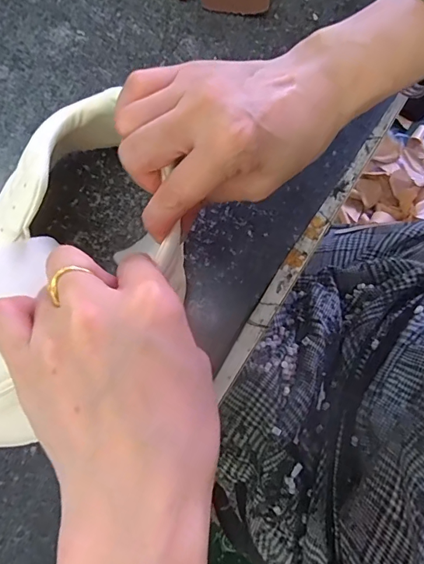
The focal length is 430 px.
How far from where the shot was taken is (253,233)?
289mm

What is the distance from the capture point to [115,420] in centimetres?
15.3

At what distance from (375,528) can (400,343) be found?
0.432 feet

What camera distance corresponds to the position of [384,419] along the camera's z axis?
299mm

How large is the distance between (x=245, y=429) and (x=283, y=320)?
0.102 m

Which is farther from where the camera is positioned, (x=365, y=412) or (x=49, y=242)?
(x=365, y=412)

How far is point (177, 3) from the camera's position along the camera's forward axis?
12.57 inches

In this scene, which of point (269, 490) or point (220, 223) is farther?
point (269, 490)

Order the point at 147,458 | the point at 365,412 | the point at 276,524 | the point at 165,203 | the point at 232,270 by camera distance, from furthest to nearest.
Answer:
the point at 276,524 > the point at 365,412 > the point at 232,270 > the point at 165,203 > the point at 147,458

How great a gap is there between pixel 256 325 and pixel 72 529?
17.9 centimetres

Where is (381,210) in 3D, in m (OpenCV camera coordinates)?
(0.420, -0.177, 1.034)

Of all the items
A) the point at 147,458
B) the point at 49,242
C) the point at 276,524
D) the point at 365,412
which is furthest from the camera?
the point at 276,524

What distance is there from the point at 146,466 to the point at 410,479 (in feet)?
0.515

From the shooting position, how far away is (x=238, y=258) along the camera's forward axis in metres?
0.286

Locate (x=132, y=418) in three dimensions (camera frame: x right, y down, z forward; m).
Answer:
(-0.027, 0.047, 0.153)

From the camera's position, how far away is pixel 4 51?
12.44 inches

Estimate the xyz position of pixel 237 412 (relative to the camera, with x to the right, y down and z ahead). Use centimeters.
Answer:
(2.1, 10.5, 34.9)

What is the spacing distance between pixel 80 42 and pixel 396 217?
0.885 m

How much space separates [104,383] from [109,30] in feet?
0.918

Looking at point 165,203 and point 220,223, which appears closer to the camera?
point 165,203

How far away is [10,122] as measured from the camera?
305 millimetres

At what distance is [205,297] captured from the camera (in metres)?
0.282

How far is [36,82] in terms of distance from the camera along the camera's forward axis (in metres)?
0.311
